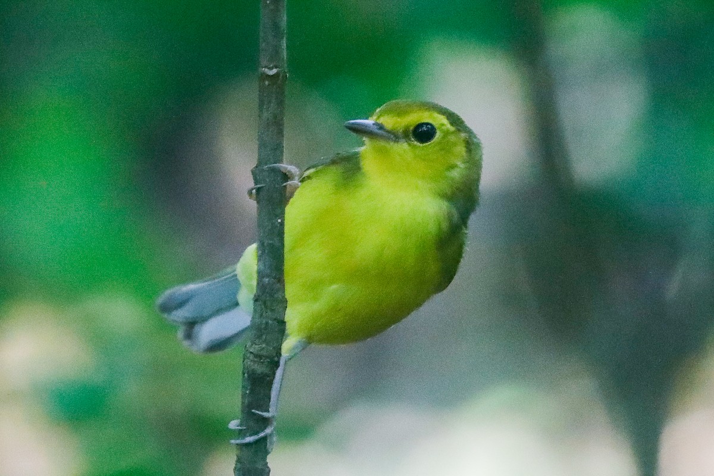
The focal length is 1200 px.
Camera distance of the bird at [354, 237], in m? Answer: Around 0.288 metres.
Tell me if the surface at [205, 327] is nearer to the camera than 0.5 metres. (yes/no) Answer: yes
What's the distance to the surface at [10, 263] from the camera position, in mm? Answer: 327 millimetres, roughly.
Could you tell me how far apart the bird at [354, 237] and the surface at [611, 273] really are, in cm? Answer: ~7.2 centimetres
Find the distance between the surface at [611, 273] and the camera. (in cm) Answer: About 31.4 centimetres.
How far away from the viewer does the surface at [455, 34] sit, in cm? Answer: I'd estimate 31.3 centimetres.
